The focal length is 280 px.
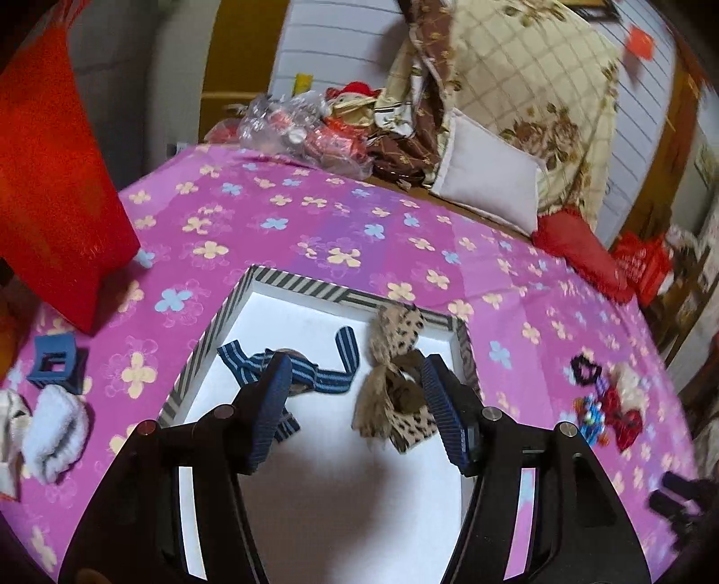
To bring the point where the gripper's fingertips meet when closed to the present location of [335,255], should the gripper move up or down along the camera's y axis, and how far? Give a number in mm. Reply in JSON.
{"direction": "up", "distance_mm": 85}

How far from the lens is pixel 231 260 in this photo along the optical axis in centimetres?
30.8

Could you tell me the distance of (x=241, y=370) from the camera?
199mm

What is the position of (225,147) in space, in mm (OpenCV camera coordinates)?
(-326, -368, 570)

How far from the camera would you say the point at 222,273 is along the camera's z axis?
28.7 cm

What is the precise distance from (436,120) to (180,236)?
0.82 metres

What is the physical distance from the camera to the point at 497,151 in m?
0.79

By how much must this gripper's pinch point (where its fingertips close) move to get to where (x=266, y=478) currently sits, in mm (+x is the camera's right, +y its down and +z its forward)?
(-61, 91, 21)

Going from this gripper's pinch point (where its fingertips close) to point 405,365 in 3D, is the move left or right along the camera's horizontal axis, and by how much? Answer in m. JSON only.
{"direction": "right", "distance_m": 0.042}

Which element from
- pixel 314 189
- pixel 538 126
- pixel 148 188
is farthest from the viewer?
pixel 538 126

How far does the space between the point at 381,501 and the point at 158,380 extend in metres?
0.20

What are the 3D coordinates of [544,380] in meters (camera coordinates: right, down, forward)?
(0.240, 0.110, 0.279)

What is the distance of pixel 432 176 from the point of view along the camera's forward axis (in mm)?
784

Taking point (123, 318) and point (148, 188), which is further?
point (148, 188)

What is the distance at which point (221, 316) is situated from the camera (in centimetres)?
21.2

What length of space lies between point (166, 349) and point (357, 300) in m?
0.19

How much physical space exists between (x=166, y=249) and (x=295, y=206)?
0.737ft

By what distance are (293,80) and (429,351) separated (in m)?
1.08

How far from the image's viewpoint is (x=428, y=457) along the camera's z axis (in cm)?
18.9

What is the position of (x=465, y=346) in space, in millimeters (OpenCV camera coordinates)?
(107, 51, 252)

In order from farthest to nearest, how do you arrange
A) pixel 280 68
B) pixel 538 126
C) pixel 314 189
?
pixel 280 68 → pixel 538 126 → pixel 314 189

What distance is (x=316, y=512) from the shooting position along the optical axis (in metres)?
0.14

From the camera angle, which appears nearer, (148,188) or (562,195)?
(148,188)

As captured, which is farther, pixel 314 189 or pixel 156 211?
pixel 314 189

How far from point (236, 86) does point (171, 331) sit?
1117 mm

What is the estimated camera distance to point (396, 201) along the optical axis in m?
0.57

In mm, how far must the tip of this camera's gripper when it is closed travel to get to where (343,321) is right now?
144
